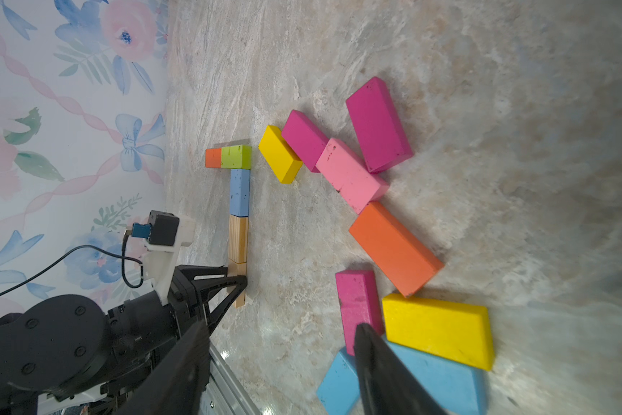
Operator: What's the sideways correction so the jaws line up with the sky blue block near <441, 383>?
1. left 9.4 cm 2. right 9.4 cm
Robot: 2.
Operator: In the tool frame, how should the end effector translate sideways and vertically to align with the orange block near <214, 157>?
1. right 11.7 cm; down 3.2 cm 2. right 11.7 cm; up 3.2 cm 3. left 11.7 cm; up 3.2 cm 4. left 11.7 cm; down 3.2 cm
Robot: 4.
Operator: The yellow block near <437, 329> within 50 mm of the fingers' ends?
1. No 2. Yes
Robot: 1.
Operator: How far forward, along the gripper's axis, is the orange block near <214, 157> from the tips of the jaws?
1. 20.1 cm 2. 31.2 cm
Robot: 2.
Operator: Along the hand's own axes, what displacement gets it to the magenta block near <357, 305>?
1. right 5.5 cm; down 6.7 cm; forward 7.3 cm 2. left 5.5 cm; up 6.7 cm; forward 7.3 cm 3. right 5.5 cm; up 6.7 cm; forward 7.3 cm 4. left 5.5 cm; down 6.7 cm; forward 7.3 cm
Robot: 1.
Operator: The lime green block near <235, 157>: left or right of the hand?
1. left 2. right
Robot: 1.
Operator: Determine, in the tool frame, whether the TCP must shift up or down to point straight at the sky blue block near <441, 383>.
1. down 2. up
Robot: 1.
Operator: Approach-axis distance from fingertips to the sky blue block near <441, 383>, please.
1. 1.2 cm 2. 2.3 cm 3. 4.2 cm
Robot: 2.
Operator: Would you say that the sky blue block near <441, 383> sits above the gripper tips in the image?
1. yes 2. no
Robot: 2.
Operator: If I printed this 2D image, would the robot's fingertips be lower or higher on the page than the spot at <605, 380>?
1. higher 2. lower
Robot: 1.
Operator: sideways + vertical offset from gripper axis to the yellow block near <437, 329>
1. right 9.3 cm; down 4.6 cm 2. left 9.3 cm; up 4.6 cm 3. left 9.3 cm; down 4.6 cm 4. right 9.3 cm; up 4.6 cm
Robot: 1.
